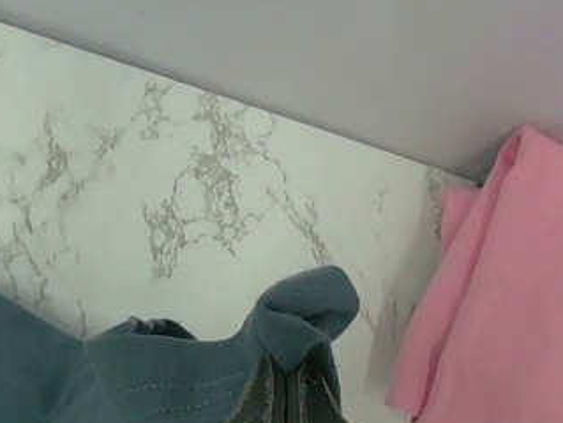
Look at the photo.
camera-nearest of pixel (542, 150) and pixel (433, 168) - pixel (542, 150)
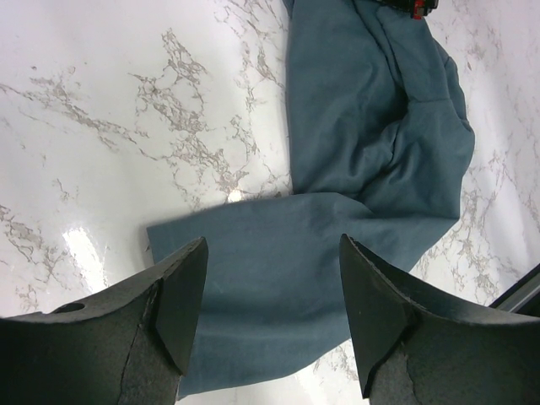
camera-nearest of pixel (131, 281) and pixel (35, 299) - pixel (131, 281)
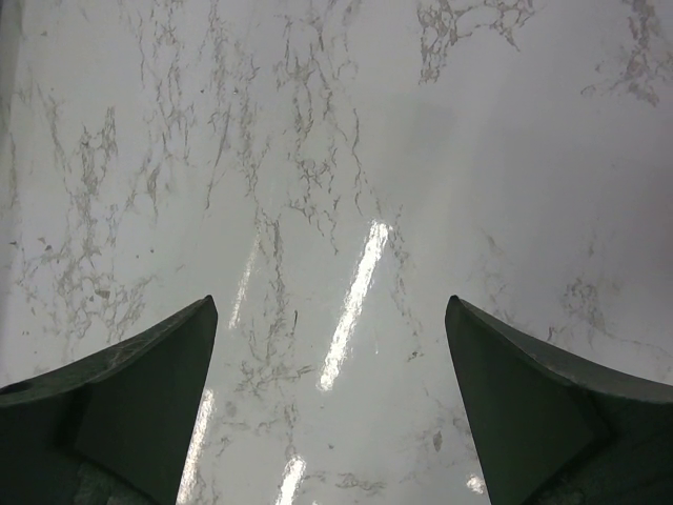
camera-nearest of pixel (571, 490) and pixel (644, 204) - pixel (571, 490)
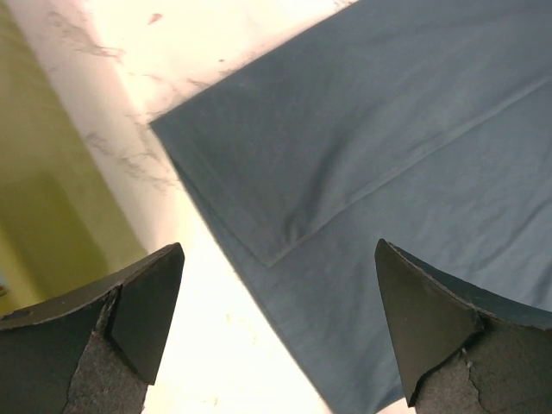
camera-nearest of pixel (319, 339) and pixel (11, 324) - pixel (11, 324)
